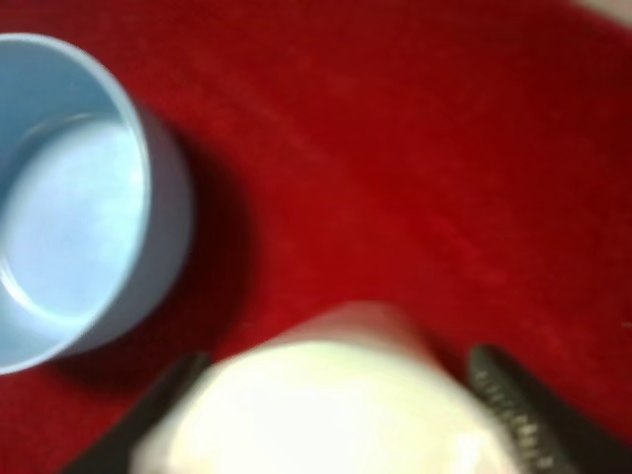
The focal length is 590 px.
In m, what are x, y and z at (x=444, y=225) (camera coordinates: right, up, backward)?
(0.048, 0.006, -0.217)

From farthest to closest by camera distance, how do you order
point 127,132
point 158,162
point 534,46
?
point 127,132, point 534,46, point 158,162

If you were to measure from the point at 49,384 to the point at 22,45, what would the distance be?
13.4cm

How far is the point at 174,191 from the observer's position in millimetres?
205

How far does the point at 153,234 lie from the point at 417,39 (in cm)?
12.1

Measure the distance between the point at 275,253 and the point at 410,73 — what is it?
85 mm

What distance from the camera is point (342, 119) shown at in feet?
0.750

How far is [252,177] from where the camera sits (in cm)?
23.5

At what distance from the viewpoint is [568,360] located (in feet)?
0.669

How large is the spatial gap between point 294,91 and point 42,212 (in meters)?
0.116

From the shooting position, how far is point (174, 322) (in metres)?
0.237

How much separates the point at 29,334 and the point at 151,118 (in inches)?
3.89

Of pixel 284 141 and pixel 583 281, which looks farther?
pixel 284 141

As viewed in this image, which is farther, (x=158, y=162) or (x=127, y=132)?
(x=127, y=132)

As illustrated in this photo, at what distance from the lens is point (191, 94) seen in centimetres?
24.4

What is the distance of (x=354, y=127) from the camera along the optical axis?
22.7 centimetres

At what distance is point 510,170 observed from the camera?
213mm

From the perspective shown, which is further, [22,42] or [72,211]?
[72,211]

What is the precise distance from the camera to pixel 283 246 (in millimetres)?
230

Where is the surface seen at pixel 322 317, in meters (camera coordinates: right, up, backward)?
(0.003, -0.029, -0.224)

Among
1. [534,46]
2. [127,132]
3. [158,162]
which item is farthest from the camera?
[127,132]

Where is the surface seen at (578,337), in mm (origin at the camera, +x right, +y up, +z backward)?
(90, -32, -204)

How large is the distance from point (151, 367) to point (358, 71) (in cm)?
14.2
